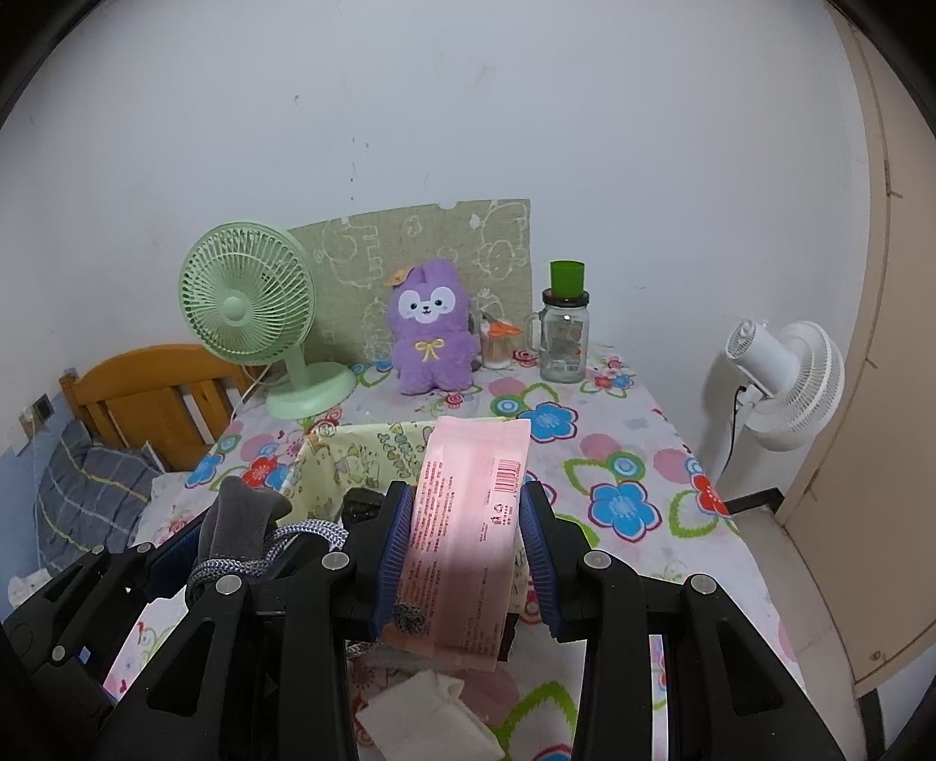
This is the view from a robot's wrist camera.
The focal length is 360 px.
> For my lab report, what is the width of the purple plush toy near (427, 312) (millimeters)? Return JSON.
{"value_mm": 119}
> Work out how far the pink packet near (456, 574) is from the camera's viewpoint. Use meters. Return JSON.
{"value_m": 0.106}
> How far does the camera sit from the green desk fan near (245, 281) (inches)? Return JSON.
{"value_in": 14.8}
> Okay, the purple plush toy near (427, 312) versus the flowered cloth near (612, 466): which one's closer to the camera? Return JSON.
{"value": "flowered cloth"}
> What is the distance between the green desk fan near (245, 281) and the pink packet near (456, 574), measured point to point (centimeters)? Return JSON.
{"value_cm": 43.8}
